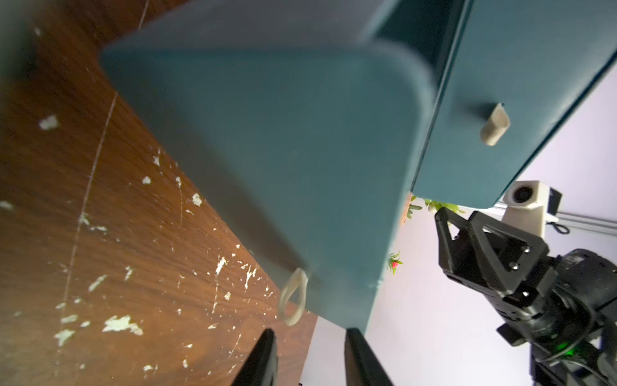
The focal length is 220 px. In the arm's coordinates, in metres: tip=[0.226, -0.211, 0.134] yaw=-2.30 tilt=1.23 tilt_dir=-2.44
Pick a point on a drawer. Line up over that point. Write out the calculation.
Drawer: at (532, 52)
Going straight down, the gripper lands at: (124, 261)
Gap right in the image ≈ 0.130 m
Gap up in the image ≈ 0.095 m
Image right, in the arm's axes = (cos(yaw), sin(yaw)) = (cos(-2.30), sin(-2.30)) = (-0.666, -0.746)
Image up, in the arm's axes = (-sin(yaw), cos(yaw)) = (0.746, -0.666)
Move = gap right · image right + gap up · image up = 0.130 · (-0.666, -0.746) + 0.095 · (0.746, -0.666) = (-0.016, -0.160) m
Target = tip + move = (0.226, -0.211) + (-0.016, -0.160) = (0.210, -0.371) m
Distance to move = √((-0.016)² + (-0.160)²) = 0.161 m
Already lined up (within 0.02 m)? 0.161 ≥ 0.02, so no
